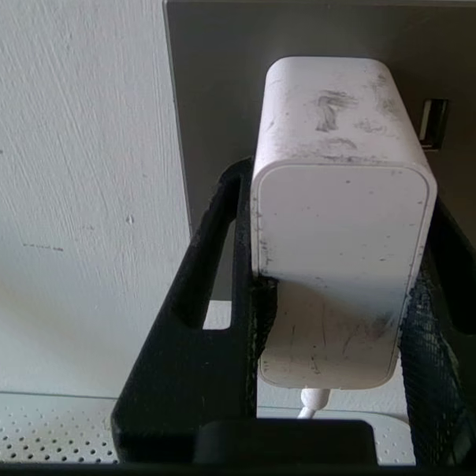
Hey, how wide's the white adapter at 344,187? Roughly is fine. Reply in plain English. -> Around 3cm, I'd say.
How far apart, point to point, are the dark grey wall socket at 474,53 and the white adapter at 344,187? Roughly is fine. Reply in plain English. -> Roughly 5cm.
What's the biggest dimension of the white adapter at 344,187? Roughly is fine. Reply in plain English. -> close to 7cm
